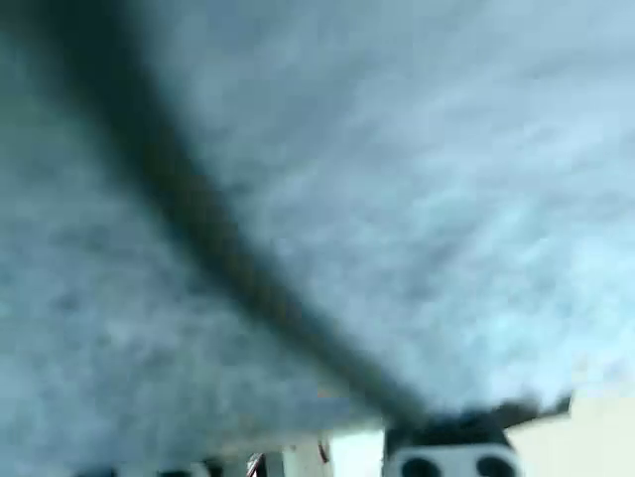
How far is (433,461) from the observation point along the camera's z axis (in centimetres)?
7.7
